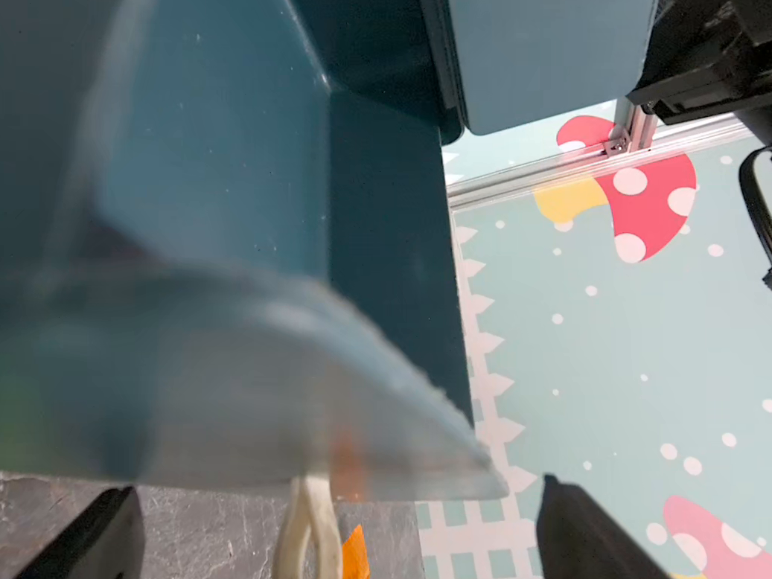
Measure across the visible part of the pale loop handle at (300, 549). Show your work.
Real span ≈ 1.2 cm
Edges: (275, 548), (341, 551)
Span in the image = sqrt((341 - 275)^2 + (551 - 548)^2) = 66 px
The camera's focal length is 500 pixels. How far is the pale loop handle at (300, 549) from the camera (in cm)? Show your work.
Depth = focal length * real span / span in the image = 500 * 1.2 / 66 = 9.1 cm
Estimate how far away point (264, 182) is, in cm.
17.4
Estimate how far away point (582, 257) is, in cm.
77.7
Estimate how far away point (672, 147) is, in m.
0.79
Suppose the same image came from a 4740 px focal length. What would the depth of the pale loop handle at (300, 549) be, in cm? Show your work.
Depth = focal length * real span / span in the image = 4740 * 1.2 / 66 = 86.2 cm
